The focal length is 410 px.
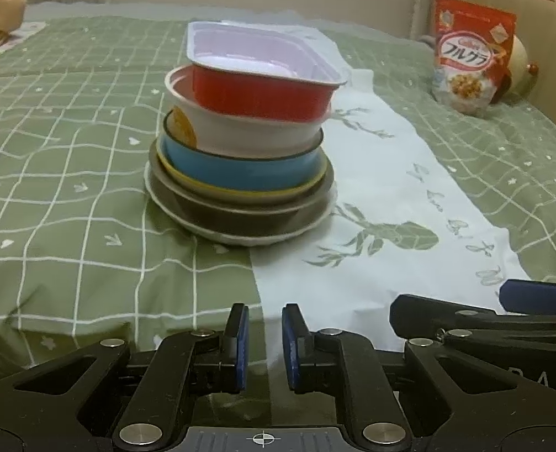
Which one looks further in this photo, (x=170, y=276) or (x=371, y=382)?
(x=170, y=276)

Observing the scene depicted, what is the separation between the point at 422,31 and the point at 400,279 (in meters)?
2.271

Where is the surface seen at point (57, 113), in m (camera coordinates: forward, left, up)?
(0.506, 0.308, 0.157)

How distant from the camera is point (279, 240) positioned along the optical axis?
0.355 m

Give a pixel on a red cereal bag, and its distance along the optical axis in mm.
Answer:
(471,54), 782 mm

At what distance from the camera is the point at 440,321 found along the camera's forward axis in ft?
0.493

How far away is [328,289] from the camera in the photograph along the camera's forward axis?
318 millimetres

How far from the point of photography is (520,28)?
0.987m

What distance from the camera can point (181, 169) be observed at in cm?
33.0

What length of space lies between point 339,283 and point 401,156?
300 millimetres

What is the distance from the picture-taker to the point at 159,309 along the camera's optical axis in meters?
0.290

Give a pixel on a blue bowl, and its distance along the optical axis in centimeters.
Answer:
[244,173], 32.3 centimeters

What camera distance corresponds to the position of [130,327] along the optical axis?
27.9cm

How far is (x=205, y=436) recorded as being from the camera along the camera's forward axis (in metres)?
0.061

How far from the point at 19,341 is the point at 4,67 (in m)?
0.652

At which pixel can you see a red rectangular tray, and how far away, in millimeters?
[261, 84], 280 millimeters

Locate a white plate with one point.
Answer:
[239,239]

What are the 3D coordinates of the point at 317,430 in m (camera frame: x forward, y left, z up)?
(0.063, -0.007, -0.034)

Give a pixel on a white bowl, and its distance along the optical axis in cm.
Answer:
(255, 134), 30.6 cm

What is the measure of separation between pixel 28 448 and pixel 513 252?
468 mm

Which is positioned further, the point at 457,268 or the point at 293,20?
the point at 293,20

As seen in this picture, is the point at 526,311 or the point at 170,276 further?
the point at 170,276
